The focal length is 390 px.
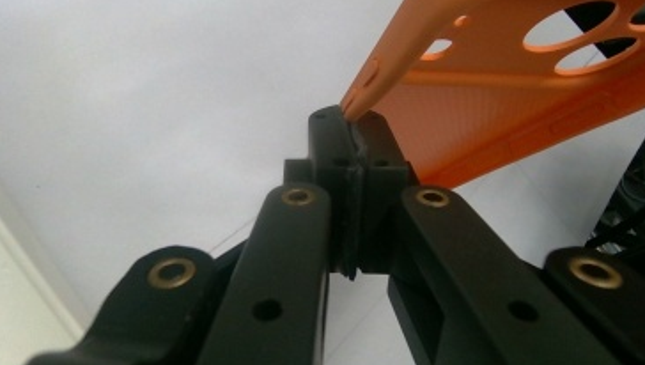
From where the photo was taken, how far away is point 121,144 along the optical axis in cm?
21.8

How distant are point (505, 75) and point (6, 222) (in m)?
0.230

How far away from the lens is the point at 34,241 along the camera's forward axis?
18.8cm

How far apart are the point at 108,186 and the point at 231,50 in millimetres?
122

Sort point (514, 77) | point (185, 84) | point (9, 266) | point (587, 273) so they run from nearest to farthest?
point (587, 273) < point (514, 77) < point (9, 266) < point (185, 84)

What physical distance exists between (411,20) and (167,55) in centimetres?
20.2

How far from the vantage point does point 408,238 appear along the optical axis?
0.253 ft

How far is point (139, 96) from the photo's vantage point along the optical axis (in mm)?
230

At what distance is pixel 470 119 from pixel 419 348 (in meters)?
0.103

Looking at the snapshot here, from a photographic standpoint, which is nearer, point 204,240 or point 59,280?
point 59,280

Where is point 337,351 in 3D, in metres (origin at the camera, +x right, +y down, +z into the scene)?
(0.009, 0.101, 0.231)

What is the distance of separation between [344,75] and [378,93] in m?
0.202

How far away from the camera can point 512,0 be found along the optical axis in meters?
0.089

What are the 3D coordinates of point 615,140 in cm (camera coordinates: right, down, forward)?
(32.0, -4.6, 42.0)

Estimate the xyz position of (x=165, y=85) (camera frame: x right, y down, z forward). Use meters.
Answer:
(-0.099, -0.061, 0.239)

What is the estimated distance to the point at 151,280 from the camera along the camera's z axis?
0.061 metres

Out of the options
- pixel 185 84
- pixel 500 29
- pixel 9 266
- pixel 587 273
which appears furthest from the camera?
pixel 185 84

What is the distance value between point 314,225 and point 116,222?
172mm

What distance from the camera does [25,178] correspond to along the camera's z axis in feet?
0.636

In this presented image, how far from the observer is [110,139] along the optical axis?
0.710ft

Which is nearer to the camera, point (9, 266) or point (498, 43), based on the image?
point (498, 43)

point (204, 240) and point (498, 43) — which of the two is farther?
point (204, 240)

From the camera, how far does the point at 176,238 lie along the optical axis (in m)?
0.215
